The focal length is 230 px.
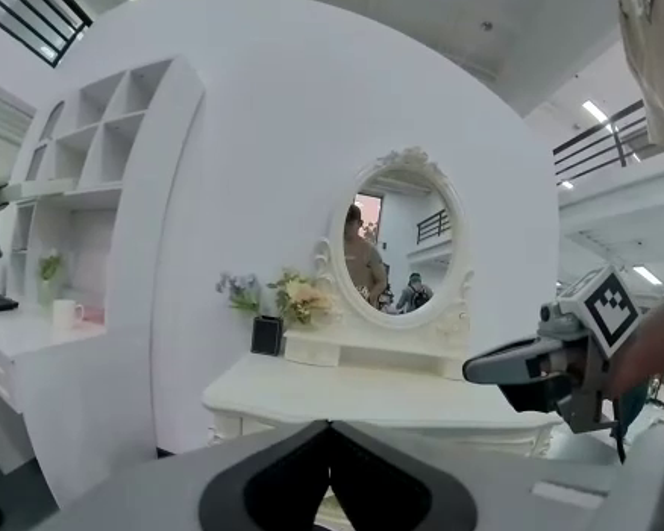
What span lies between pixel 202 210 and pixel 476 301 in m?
1.238

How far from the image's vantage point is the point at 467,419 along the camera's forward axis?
0.410 m

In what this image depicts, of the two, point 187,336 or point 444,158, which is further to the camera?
point 444,158

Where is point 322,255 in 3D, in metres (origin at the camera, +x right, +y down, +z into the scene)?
(-0.036, -0.037, 0.852)

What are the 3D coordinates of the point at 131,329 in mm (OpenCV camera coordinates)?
(-821, 228, 725)

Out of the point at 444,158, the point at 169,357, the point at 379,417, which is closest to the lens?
the point at 379,417

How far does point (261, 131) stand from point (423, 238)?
853 mm

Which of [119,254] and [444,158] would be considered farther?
[444,158]

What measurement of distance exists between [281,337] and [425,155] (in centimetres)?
90.5

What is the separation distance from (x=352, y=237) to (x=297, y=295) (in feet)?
1.069

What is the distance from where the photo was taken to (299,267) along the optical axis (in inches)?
34.97

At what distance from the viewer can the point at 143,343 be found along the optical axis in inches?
31.32

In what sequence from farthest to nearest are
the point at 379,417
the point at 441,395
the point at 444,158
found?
1. the point at 444,158
2. the point at 441,395
3. the point at 379,417

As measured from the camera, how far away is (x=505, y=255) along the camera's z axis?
3.033 feet

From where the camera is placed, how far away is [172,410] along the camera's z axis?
812 mm

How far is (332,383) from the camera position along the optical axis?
1.863ft

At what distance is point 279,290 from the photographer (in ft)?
2.561

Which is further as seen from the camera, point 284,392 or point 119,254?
point 119,254

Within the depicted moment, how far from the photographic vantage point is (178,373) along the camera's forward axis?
0.832 metres

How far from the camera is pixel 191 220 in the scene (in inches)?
35.95

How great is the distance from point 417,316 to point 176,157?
127.5 centimetres

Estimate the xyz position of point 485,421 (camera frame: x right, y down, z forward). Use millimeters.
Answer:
(374, 354, 404)

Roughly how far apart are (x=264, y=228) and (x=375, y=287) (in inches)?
19.66
